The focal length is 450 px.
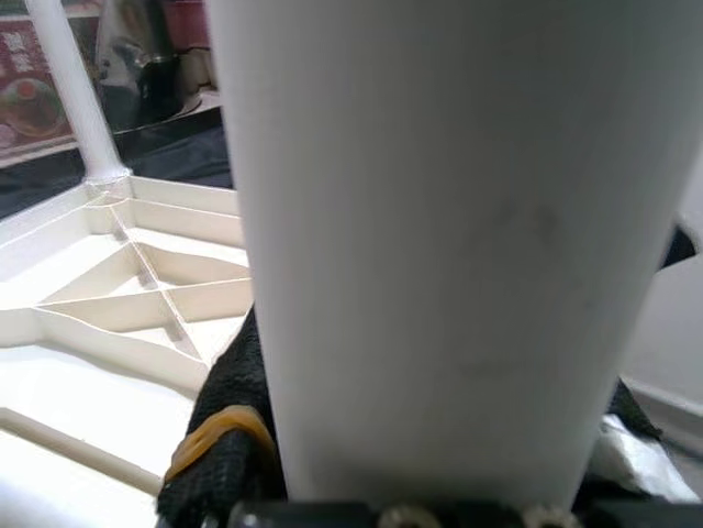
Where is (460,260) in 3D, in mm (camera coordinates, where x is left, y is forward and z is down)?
(-12, 50, 0)

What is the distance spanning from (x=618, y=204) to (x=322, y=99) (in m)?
0.034

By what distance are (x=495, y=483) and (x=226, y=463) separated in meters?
0.040

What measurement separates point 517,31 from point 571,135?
1.2 centimetres

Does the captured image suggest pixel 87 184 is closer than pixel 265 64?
No

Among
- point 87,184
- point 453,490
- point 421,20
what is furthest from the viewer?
point 87,184

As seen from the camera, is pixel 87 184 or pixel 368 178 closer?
pixel 368 178

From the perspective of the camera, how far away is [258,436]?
0.226 ft

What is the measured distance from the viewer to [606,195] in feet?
0.156

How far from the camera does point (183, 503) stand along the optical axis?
64 millimetres

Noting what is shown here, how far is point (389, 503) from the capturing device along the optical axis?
0.227ft

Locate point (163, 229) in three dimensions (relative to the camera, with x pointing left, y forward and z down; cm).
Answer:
(17.2, 40.5, -2.7)

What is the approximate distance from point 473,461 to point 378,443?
14mm

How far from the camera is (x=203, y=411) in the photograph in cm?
6.9

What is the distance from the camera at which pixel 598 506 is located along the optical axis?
0.061m

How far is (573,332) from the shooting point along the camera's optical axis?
5.5cm

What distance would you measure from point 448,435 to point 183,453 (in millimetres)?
40

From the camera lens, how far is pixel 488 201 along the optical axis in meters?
0.047

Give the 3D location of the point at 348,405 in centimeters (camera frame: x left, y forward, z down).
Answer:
(0.0, 6.4, 2.1)

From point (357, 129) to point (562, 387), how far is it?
4.4 cm

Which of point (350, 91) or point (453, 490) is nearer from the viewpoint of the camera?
point (350, 91)

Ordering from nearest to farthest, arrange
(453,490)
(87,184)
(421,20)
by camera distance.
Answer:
(421,20) → (453,490) → (87,184)

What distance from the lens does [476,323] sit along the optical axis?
0.054 metres
